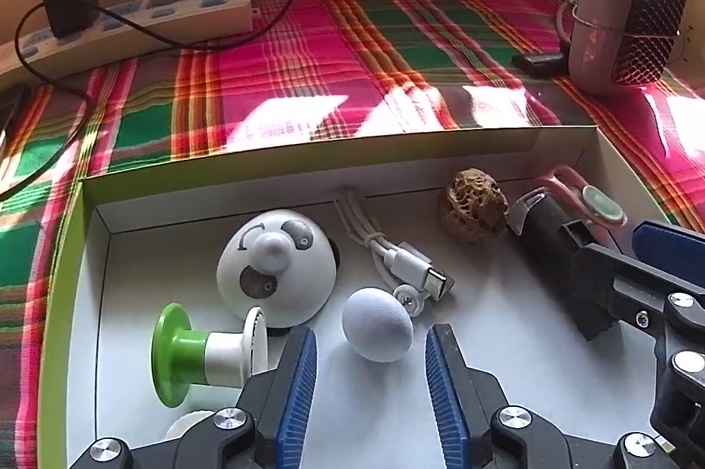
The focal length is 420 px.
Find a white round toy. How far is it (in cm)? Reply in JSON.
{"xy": [378, 328], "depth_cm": 12.9}
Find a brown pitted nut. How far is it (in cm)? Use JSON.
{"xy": [473, 202], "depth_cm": 15.8}
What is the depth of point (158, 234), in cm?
16.5
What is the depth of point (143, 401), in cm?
12.2
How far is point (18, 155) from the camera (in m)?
0.195
